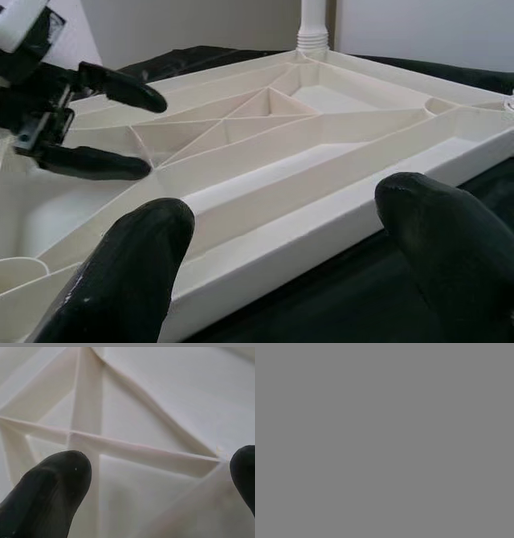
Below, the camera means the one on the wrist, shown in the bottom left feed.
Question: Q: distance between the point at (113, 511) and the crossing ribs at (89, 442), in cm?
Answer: 4.8cm

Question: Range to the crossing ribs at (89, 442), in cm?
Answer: 15.9cm

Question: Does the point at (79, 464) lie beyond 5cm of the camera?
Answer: Yep

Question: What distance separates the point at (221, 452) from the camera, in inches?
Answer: 4.7in

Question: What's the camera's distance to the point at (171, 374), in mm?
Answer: 165mm

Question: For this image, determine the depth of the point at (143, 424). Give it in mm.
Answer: 154mm

